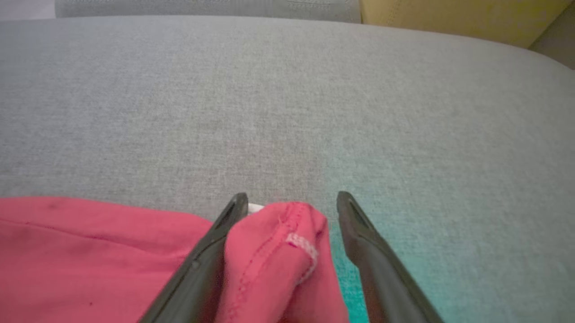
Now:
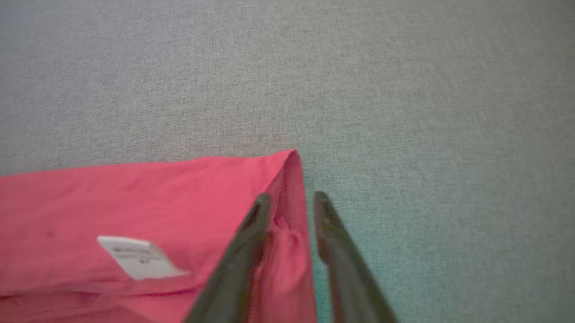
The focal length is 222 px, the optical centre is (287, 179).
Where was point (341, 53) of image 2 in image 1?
[449, 235]
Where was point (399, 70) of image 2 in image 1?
[529, 274]
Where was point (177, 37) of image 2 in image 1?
[193, 160]
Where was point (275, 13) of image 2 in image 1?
[345, 149]
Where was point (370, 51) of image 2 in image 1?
[486, 237]
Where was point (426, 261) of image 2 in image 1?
out of view
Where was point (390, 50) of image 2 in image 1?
[510, 237]
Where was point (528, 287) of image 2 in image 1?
out of view
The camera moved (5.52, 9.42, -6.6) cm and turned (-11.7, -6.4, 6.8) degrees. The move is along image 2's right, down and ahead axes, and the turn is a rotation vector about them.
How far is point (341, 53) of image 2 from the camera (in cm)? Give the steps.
Same point in image 1: (449, 235)
Lens distortion: small
With the camera's turn undone = (449, 235) rotated by (11.7, 6.4, -6.8) degrees = (489, 169)
Parallax in x = 489 − 341 = 148 px
Pixels from centre = 489 − 287 = 202 px
Depth = (focal length × move right − pixels from centre × move ahead) / parallax = (222 × 5.52 − 202 × (-6.6)) / 148 = (1225.44 − (-1333.2)) / 148 = 2558.64 / 148 = 17.3 cm
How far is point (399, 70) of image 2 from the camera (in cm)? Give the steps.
Same point in image 1: (529, 274)
Lens distortion: too large to triangulate
Estimated depth ≈ 16.4 cm
